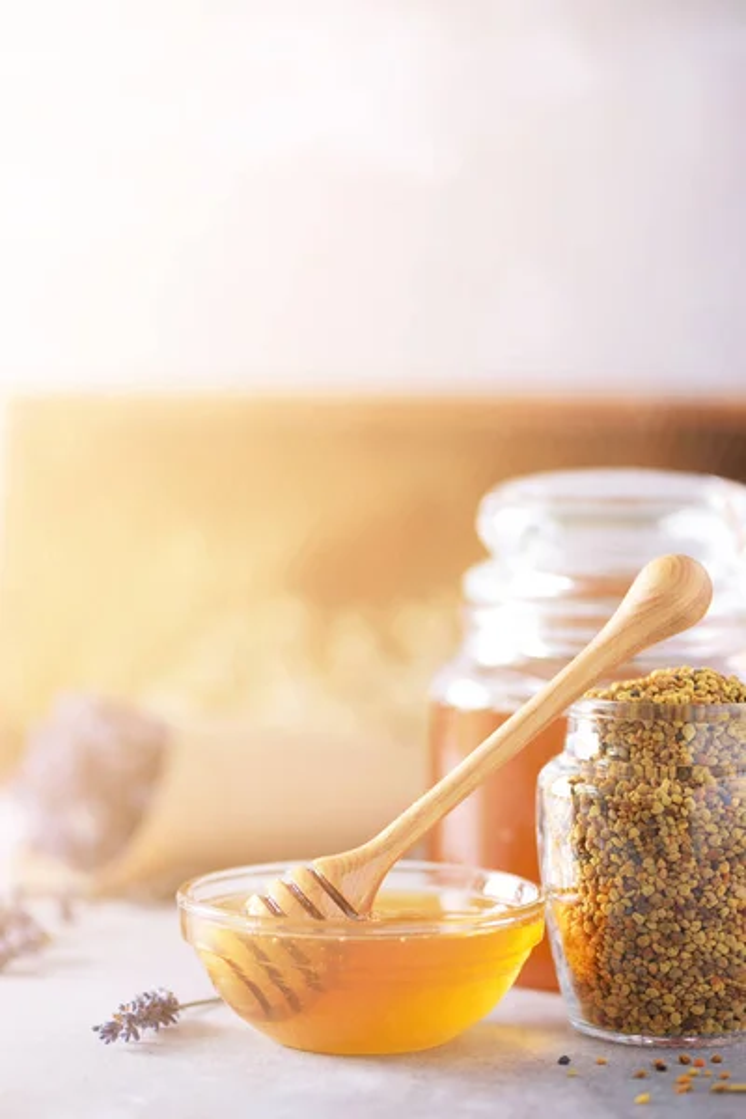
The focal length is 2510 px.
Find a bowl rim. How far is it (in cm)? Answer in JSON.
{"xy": [370, 927], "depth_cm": 62.5}
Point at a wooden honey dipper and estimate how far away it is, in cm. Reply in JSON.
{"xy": [608, 649], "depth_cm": 66.0}
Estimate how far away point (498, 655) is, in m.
0.739
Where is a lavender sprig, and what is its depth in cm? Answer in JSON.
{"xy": [146, 1015], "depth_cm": 65.9}
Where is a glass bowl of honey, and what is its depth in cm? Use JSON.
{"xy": [368, 959], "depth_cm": 62.2}
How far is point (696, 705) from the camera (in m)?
0.645
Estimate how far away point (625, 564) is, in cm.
74.4
